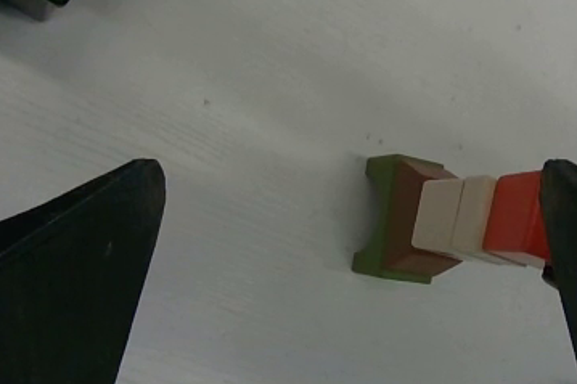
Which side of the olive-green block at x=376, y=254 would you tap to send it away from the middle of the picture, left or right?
left
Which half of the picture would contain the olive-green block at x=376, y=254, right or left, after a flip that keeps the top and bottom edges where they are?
left
